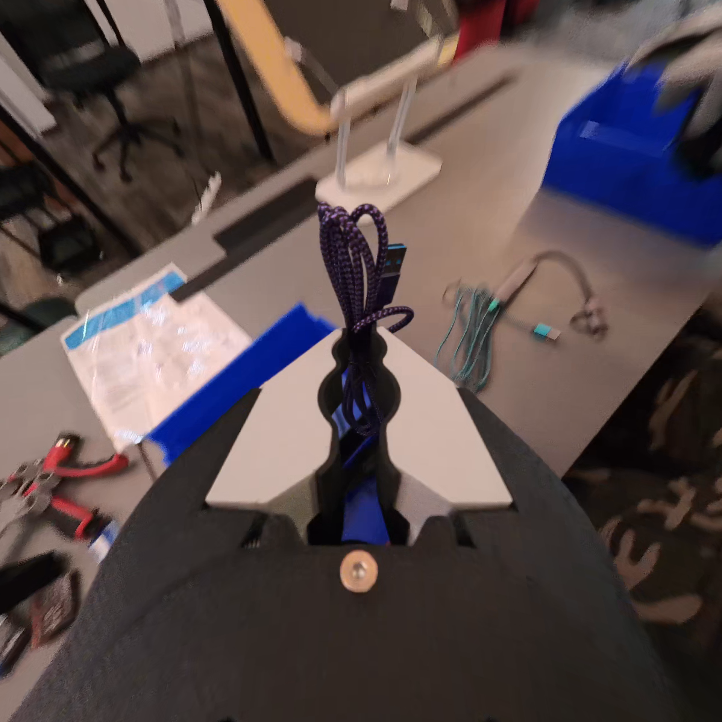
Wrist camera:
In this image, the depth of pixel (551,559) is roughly 5.4 centimetres.
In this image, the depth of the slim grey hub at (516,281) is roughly 44.7 centimetres.
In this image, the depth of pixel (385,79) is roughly 43.7 centimetres.
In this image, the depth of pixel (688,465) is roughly 39.4 centimetres.
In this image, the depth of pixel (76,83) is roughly 172.0 centimetres.
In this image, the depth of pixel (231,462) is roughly 7.2 centimetres.
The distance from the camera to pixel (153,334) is 49.9 centimetres.
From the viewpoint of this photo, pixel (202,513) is 6.2 centimetres away.
